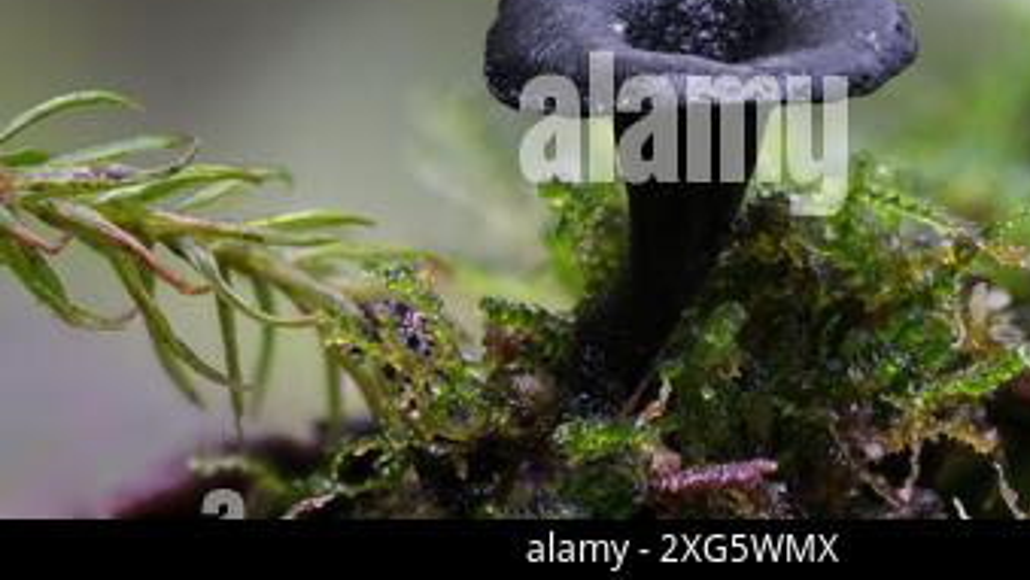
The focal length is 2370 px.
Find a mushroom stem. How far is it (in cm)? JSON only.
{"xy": [660, 265], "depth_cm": 8.9}
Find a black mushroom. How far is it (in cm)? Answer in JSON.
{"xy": [676, 47], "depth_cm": 8.8}
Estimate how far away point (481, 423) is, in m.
0.088
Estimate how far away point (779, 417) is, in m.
0.090
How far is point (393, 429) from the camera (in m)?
0.089
